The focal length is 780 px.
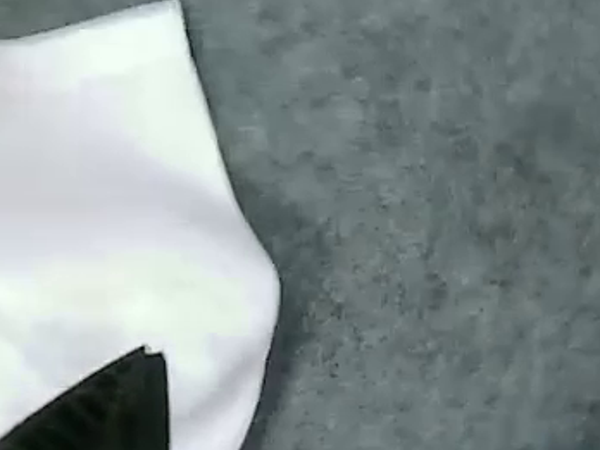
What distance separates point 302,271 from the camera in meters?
0.236

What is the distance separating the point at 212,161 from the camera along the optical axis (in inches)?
8.91

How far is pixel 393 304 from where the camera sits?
0.785 ft

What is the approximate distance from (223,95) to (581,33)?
100 mm

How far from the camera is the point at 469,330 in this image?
0.242 metres

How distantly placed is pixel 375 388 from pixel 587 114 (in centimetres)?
9.9

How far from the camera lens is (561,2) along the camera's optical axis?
0.229 m

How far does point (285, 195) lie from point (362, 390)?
0.065m

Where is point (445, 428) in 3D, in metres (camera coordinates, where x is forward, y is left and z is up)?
(0.247, -0.045, -0.063)

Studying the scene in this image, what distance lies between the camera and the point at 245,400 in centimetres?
23.0

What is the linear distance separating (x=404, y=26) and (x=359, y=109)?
0.083 ft

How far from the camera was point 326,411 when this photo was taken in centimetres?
24.3

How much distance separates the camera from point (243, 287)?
22.6 cm

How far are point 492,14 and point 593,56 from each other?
0.031 m

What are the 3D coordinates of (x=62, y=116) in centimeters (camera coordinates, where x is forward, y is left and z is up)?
(22.2, 6.8, 3.2)

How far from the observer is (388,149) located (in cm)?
23.2

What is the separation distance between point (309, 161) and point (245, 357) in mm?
60

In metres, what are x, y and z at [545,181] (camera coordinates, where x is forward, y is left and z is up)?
(0.237, -0.070, 0.012)
